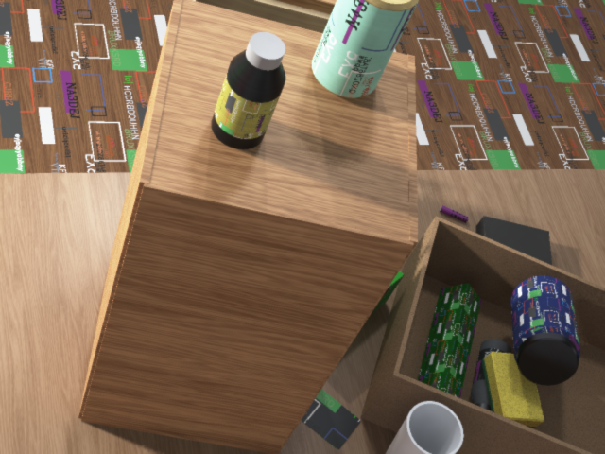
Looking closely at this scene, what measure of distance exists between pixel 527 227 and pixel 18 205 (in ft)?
2.412

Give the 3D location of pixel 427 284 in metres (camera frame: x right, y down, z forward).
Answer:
(0.178, 0.081, 1.474)

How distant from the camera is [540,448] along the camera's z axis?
1260 mm

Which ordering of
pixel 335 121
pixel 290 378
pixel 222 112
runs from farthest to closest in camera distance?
pixel 290 378 → pixel 335 121 → pixel 222 112

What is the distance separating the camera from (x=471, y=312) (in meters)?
1.408

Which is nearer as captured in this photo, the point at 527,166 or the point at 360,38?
the point at 360,38

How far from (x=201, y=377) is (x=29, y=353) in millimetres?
256

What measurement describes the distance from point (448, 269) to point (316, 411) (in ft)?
0.970

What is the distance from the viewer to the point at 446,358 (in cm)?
134.4

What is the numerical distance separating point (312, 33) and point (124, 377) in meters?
0.420

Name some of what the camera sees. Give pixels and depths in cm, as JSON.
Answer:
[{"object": "card", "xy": [330, 420], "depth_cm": 130.8}, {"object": "bottle", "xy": [250, 93], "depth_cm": 85.1}]

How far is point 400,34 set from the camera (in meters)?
0.928

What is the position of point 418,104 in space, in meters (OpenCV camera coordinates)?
(0.314, -0.332, 2.816)

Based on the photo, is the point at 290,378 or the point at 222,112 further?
the point at 290,378

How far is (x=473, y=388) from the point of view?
136.6 cm

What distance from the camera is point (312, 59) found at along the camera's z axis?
999 mm

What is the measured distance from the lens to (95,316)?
4.265 ft

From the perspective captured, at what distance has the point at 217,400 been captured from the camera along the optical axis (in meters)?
1.156
